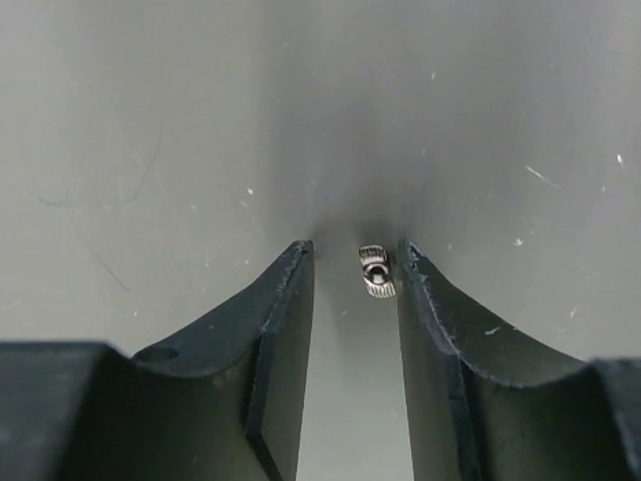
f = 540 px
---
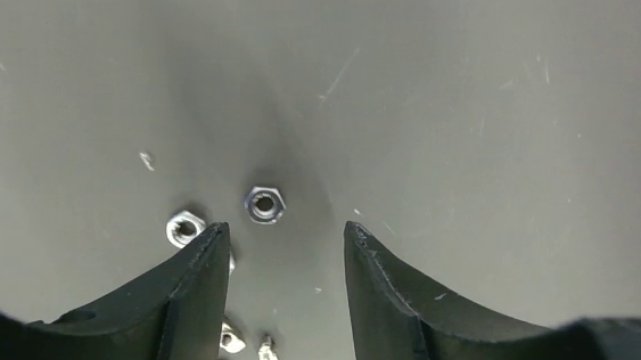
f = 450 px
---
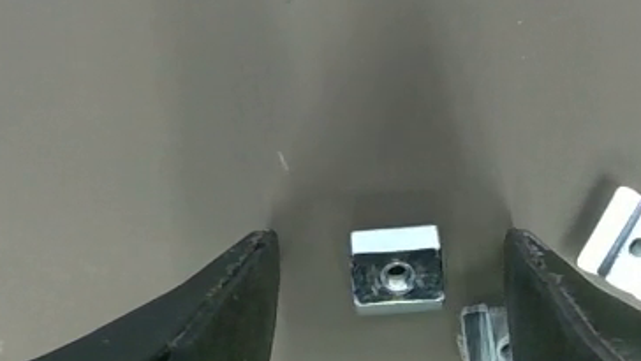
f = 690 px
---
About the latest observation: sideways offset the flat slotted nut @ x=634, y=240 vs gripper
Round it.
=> 5 centimetres to the right to line up with the flat slotted nut @ x=634, y=240.
